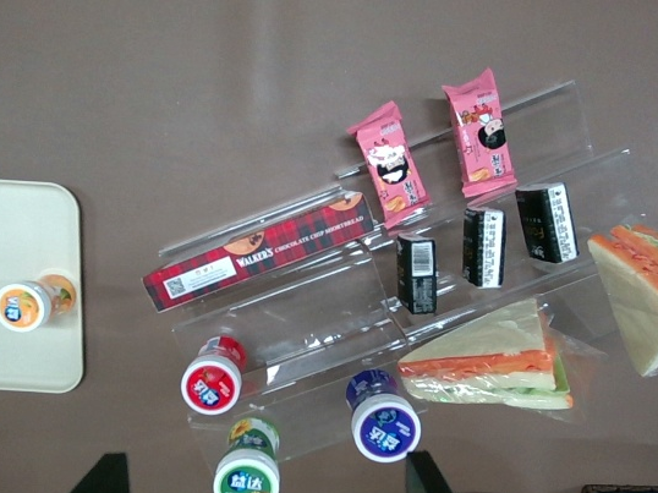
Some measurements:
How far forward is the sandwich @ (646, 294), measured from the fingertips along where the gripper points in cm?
22.9 cm.

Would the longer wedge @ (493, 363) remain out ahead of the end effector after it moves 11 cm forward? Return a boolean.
True

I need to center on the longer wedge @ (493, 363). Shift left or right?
Right.

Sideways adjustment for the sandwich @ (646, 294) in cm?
Right 28.8 cm.

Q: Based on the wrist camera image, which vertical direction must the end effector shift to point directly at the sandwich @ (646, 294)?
Up.

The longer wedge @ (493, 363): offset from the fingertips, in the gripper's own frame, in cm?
Right 16.4 cm, down 3.2 cm and forward 22.3 cm.

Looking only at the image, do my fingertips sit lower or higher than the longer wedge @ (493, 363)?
Lower.

